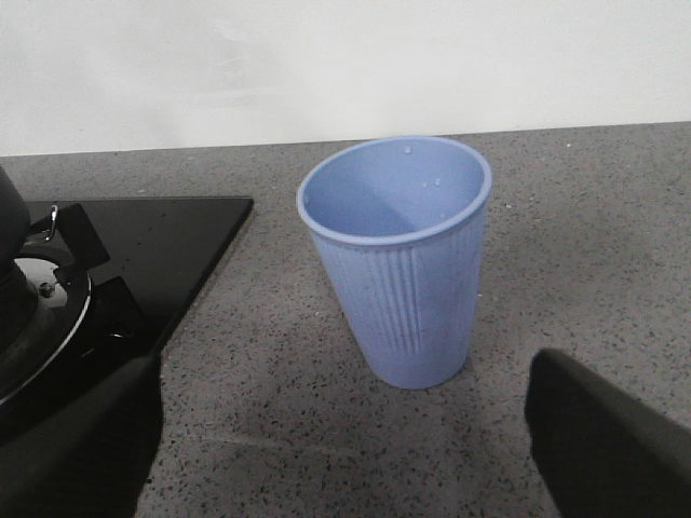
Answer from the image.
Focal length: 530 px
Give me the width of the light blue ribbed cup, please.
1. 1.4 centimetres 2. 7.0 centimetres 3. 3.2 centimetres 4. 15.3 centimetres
2
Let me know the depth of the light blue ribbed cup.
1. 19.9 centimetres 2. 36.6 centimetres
1
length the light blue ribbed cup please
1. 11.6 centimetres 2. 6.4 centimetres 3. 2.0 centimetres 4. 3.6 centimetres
1
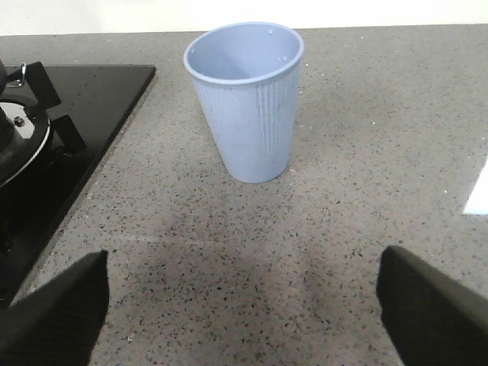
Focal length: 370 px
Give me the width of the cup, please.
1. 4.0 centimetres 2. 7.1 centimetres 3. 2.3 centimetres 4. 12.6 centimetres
2
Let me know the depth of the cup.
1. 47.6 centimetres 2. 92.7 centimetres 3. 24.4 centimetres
3
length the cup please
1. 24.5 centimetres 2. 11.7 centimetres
2
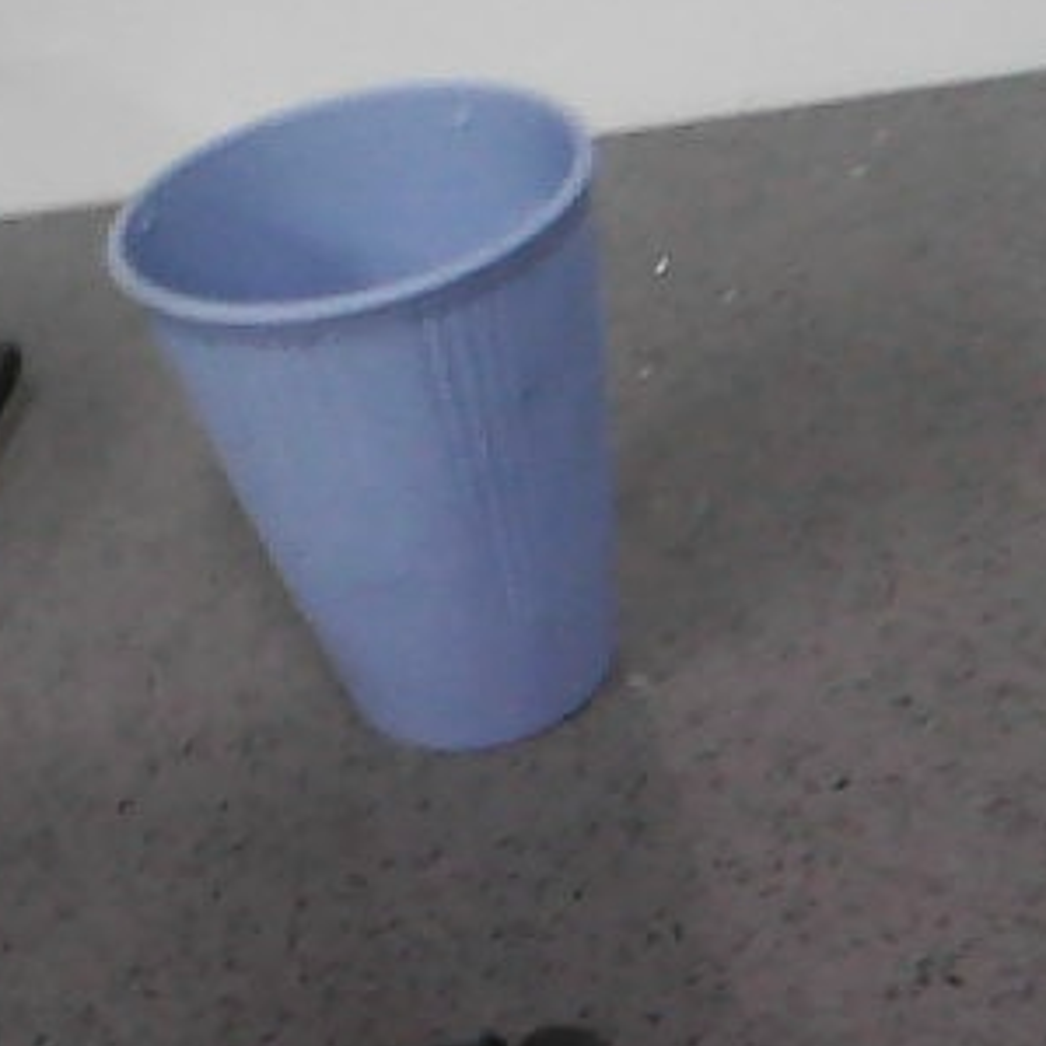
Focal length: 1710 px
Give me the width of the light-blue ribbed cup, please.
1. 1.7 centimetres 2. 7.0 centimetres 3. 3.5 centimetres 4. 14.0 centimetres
2
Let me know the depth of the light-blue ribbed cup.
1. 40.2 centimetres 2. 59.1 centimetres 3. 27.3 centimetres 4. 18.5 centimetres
3
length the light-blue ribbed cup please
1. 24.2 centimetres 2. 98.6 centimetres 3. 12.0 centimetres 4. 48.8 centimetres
3
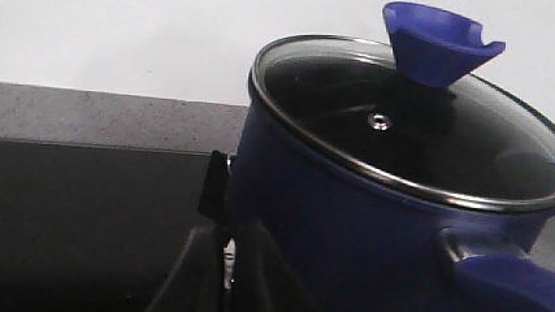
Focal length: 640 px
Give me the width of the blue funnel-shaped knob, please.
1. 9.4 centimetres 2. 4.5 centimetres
2
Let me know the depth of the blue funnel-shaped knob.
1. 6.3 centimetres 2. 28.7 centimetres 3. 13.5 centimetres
2
